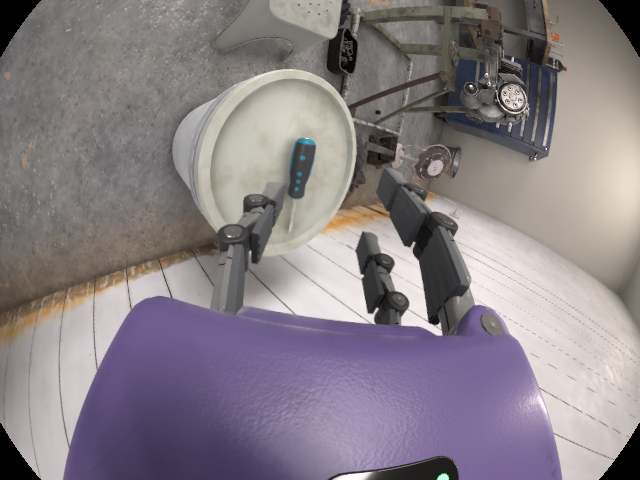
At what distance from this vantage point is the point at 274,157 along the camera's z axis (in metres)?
0.29

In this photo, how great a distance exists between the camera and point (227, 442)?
16 mm

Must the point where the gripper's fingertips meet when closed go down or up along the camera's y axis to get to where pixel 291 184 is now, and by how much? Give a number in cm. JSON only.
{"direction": "up", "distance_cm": 6.7}

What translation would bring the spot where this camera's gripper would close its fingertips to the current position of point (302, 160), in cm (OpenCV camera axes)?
(-2.9, -9.4, 14.6)

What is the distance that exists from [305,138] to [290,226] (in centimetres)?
14.6

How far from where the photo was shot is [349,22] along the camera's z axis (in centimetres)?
57.5

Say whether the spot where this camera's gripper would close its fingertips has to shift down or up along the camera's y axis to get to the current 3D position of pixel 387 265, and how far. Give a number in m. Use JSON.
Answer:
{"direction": "down", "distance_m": 0.033}

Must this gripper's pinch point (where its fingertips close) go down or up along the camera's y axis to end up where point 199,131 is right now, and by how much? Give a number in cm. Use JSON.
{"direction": "up", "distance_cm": 12.0}

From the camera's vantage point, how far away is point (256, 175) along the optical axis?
286mm

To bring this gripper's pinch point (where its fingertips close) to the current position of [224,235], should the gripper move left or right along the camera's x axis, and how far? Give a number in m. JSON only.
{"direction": "left", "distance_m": 0.047}

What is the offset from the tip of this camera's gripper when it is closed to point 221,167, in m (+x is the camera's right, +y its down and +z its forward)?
(-0.126, -0.073, 0.098)

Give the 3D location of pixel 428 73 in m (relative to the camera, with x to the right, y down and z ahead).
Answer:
(0.778, -1.194, 1.142)

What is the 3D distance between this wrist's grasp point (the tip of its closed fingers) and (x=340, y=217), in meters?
0.84

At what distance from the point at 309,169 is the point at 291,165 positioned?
27 mm

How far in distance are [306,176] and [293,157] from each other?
3.4 cm

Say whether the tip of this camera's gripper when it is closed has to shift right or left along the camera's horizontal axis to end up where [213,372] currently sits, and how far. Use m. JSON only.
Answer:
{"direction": "left", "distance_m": 0.018}

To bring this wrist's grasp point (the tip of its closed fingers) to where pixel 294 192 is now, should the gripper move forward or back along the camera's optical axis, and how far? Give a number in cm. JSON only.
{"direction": "forward", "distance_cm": 17.6}

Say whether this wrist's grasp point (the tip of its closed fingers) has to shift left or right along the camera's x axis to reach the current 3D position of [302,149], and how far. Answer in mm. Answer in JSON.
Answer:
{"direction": "left", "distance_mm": 29}

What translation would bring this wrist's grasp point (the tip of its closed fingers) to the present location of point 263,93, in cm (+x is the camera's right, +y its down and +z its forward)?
(-7.7, -17.1, 8.8)

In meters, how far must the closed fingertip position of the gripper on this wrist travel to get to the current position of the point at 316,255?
0.53
